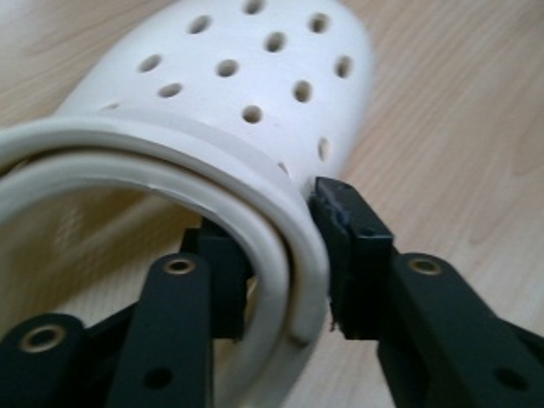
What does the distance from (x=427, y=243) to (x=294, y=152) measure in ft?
0.38

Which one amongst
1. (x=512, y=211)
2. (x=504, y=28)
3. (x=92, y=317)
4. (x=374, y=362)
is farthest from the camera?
(x=504, y=28)

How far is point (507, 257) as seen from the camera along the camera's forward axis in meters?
0.20

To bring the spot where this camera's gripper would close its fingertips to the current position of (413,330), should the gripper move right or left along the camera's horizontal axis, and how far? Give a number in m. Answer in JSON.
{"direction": "right", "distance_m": 0.023}

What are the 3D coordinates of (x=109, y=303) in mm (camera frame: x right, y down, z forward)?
(-62, 38, 135)

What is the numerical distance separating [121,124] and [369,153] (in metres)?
0.15

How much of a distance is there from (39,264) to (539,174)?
266 mm

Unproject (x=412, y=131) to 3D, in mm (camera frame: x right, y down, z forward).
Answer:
(78, -41, 215)

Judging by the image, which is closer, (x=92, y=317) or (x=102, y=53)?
(x=92, y=317)

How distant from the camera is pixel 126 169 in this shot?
75 mm

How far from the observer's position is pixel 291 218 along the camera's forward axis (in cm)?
8.2

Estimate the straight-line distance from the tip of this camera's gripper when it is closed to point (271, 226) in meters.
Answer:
0.03

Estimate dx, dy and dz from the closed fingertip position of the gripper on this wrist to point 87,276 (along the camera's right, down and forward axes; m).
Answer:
(-0.072, 0.022, 0.024)

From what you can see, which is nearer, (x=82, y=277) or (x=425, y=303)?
(x=425, y=303)

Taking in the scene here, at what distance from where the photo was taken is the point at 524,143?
9.28 inches

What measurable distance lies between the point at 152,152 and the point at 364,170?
0.14 m

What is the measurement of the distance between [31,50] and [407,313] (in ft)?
0.64

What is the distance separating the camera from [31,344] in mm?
55

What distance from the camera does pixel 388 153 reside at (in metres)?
0.20

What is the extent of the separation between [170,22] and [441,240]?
0.533 ft

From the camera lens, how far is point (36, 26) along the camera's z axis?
171 mm

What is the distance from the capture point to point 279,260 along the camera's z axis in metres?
0.08

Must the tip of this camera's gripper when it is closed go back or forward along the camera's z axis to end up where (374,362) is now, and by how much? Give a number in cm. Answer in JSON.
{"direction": "forward", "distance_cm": 5.2}

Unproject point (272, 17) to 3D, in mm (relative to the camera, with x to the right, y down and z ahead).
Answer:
(0, -66, 129)

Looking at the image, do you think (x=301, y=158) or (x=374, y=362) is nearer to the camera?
(x=301, y=158)

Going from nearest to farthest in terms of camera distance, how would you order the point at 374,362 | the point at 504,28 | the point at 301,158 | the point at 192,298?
1. the point at 192,298
2. the point at 301,158
3. the point at 374,362
4. the point at 504,28

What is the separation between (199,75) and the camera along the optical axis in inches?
4.46
